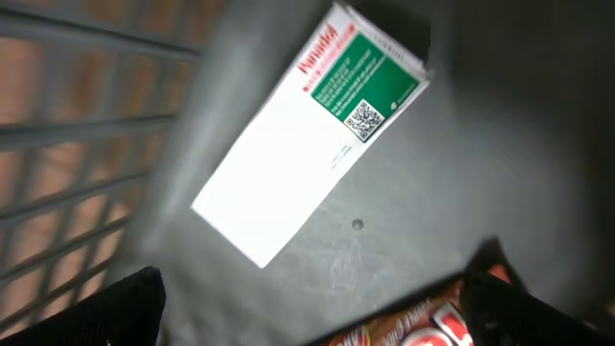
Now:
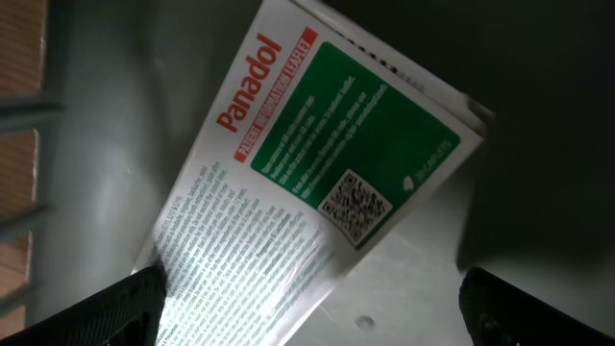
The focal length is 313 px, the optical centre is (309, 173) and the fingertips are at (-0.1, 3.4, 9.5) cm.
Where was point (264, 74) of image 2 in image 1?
[326, 44]
